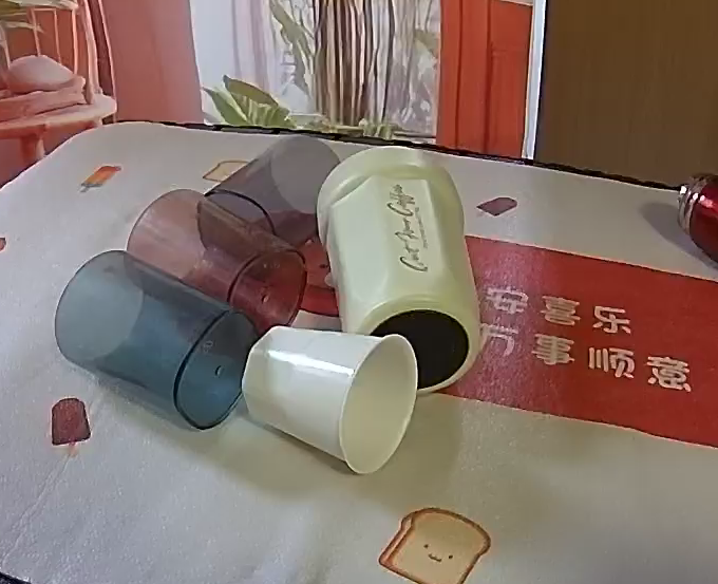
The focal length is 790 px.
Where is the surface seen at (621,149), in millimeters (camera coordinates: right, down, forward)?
(280, -156, 802)

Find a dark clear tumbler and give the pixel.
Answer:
(279, 186)

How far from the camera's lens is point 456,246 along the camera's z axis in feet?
1.383

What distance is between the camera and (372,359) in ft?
1.140

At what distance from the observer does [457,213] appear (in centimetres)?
45.2

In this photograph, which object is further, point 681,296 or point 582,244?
point 582,244

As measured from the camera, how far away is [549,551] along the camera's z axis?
0.333 meters

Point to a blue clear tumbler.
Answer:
(147, 352)

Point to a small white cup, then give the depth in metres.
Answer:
(337, 397), 0.339 metres

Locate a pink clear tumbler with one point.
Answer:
(215,257)

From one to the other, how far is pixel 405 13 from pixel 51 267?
491mm

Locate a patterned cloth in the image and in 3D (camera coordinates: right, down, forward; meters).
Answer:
[564, 540], at (0.096, 0.109, 0.339)

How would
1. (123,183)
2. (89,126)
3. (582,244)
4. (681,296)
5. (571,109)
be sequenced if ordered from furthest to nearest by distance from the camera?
(89,126), (571,109), (123,183), (582,244), (681,296)

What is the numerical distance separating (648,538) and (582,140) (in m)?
0.584

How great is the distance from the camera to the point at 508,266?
20.96 inches

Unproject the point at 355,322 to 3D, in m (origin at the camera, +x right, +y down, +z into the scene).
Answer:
(-0.002, 0.015, 0.391)

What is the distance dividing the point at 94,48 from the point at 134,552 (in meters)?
0.716

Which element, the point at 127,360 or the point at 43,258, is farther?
the point at 43,258

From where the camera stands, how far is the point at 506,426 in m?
0.400

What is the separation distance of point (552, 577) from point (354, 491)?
10.1 centimetres

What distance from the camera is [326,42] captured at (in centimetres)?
85.2

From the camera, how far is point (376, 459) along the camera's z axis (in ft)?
1.209

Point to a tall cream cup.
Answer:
[400,260]
